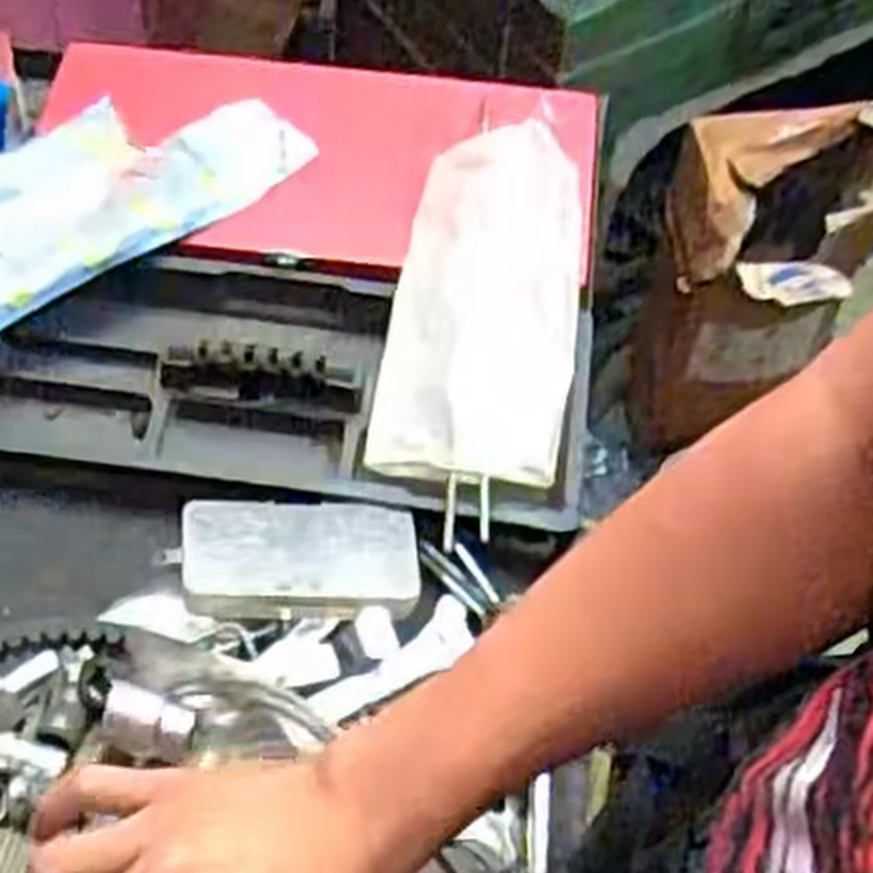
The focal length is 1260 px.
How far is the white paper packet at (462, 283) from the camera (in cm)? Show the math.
Edges: (526, 119), (459, 482)
True size ≈ 22.6 cm
Size in pixels = sqrt((526 - 459)^2 + (482 - 119)^2) = 369 px
Depth = focal length * true size / size in pixels = 1260 * 22.6 / 369 = 77.2 cm
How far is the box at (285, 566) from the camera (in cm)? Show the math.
Edges: (179, 558), (418, 558)
True size ≈ 13.2 cm
Size in pixels = 418 - 179 = 239 px
Depth = focal length * true size / size in pixels = 1260 * 13.2 / 239 = 69.6 cm
